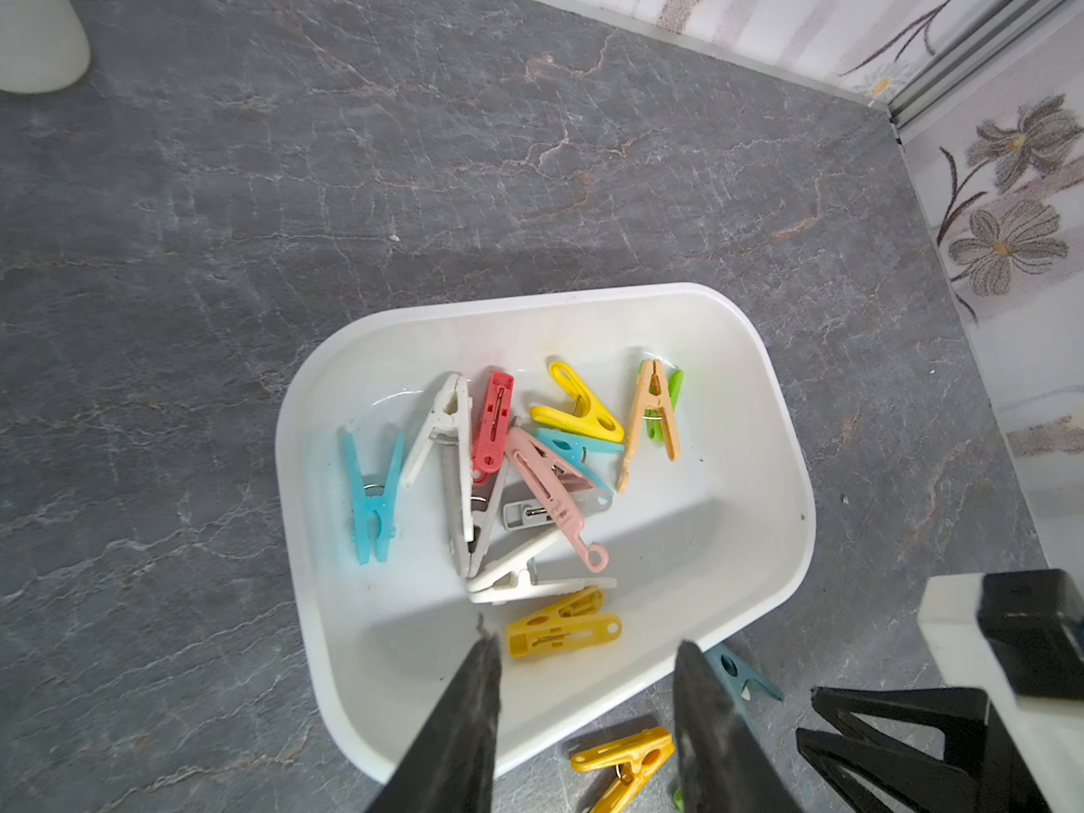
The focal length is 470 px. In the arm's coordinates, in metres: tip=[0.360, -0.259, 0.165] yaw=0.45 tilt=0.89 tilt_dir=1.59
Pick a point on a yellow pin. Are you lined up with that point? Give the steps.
Yellow pin: pixel (565, 633)
Spot straight below the gripper: (439, 603)
Error right in the picture ≈ 0.056 m
Error up in the picture ≈ -0.014 m
Picture right, in the arm's axes = (cos(yaw), sin(yaw)) = (cos(0.45), sin(0.45)) = (0.900, 0.435)
Picture up, in the arm's axes = (-sin(yaw), cos(yaw)) = (-0.435, 0.900)
Move = error right × picture right + error up × picture up = 0.056 × (0.900, 0.435) + (-0.014) × (-0.435, 0.900) = (0.056, 0.012) m
Target = tip + move = (0.360, -0.259) + (0.056, 0.012) = (0.416, -0.247) m
Length of the move = √(0.056² + 0.012²) = 0.057 m
Lined up (within 0.02 m)? 0.057 ≥ 0.02, so no
